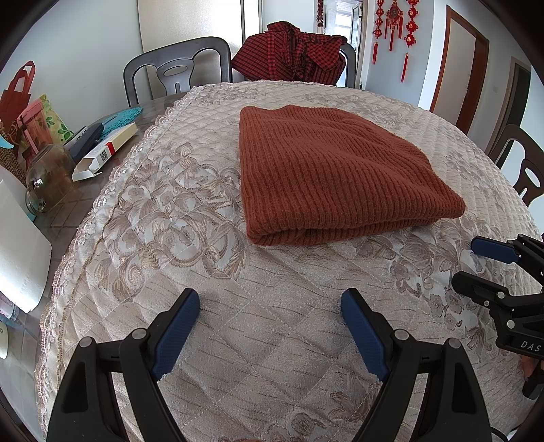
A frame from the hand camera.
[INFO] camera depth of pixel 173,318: 8 cm
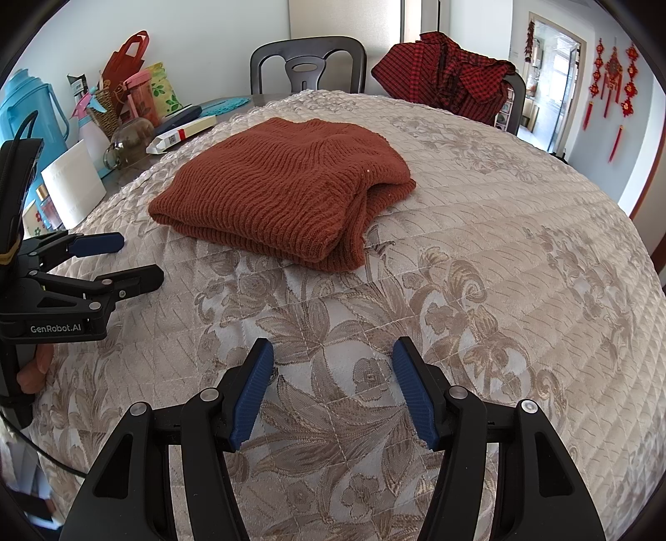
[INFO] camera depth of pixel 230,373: 9 cm
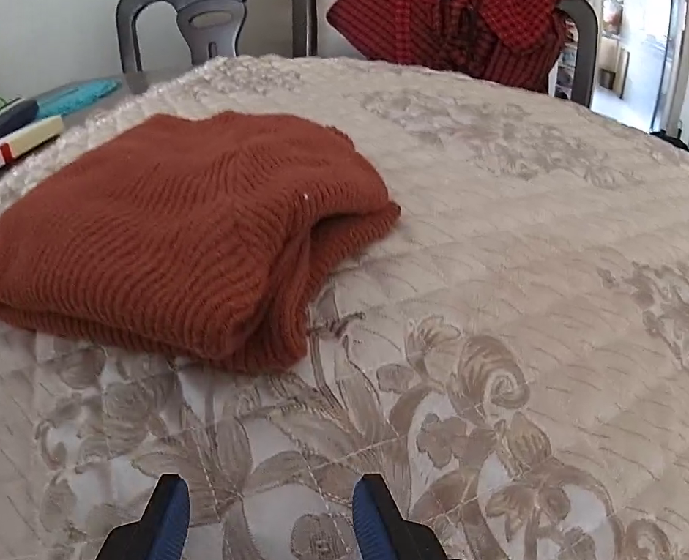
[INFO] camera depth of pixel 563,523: 11 cm
